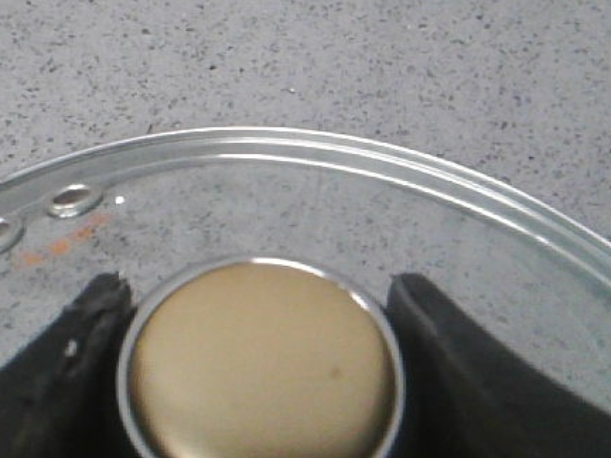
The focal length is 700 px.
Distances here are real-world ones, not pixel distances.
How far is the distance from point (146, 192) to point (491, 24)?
6.06 inches

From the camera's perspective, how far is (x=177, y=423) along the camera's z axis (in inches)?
3.45

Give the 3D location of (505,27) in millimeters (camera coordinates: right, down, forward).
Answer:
(79, -80, 277)

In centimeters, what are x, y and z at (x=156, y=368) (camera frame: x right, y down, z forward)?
(-2.0, 1.8, 9.2)

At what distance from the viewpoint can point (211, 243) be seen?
214mm

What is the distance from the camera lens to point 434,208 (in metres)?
0.229

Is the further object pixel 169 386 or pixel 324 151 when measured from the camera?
pixel 324 151

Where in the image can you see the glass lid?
(371,177)

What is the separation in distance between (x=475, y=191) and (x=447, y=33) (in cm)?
7.7

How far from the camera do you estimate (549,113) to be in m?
0.255

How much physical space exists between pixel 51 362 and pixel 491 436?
51mm

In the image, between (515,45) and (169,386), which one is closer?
(169,386)

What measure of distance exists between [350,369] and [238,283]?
0.021 meters

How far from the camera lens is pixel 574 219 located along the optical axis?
23.1 centimetres

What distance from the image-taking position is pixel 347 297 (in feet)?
0.336

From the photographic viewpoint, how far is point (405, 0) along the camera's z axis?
0.925 ft

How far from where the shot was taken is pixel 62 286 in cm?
20.0

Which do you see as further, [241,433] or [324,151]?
[324,151]
